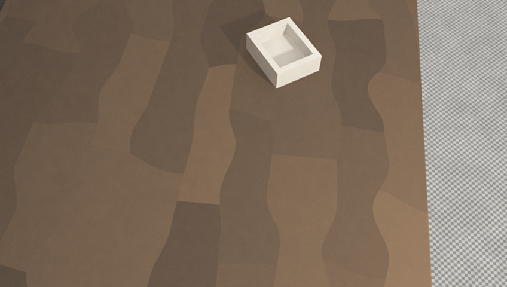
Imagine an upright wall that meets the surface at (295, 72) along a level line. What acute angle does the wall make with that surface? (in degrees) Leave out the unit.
0
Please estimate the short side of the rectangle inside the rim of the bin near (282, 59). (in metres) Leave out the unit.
0.05
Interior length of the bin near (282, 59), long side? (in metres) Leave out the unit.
0.06
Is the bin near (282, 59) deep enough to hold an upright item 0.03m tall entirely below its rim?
No.
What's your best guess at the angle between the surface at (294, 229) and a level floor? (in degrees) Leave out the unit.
0
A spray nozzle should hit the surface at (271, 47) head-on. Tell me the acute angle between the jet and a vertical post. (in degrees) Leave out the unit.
0
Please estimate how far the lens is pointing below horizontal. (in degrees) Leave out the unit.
56
